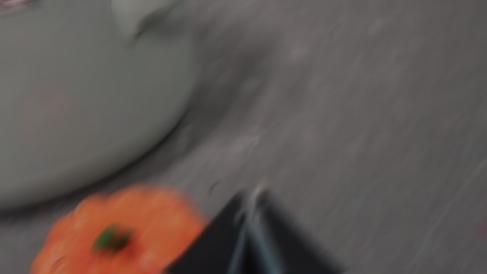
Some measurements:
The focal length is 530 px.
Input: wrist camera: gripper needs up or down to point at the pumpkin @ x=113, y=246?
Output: down
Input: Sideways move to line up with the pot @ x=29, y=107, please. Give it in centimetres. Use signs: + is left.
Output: +11.7
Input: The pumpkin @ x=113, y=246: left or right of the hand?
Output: left
